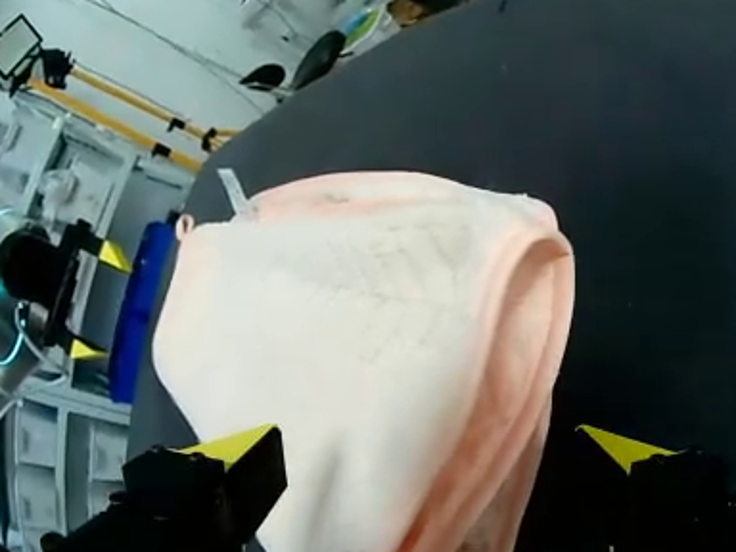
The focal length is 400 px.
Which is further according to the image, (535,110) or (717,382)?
(535,110)

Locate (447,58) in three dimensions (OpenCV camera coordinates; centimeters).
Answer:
(4.9, -14.9, 24.2)

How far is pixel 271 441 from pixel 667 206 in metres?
0.14

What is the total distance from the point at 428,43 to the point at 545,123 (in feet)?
0.52

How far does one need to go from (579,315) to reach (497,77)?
0.14 m

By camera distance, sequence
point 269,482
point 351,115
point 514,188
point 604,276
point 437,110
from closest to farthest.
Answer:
point 269,482 < point 604,276 < point 514,188 < point 437,110 < point 351,115

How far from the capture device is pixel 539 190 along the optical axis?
0.15 m

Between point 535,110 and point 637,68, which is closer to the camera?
point 637,68

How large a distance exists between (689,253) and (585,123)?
0.07m

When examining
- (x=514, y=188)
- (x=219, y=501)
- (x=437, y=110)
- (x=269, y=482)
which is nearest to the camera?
(x=219, y=501)

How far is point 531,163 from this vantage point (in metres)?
0.16

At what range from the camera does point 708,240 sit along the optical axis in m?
0.09

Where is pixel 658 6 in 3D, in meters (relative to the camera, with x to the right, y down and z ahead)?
(0.133, -0.137, 0.125)

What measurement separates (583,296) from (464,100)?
139 mm

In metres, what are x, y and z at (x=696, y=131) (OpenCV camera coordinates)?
(0.115, -0.055, 0.103)

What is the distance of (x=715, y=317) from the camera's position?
0.09 meters

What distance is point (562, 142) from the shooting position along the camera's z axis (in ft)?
0.49

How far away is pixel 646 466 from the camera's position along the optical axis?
6.0 cm

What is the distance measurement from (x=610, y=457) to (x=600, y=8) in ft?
0.70

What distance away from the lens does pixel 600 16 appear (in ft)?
0.50

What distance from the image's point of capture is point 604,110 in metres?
0.14

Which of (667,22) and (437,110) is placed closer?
(667,22)

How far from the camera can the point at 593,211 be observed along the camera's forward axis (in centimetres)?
12.9
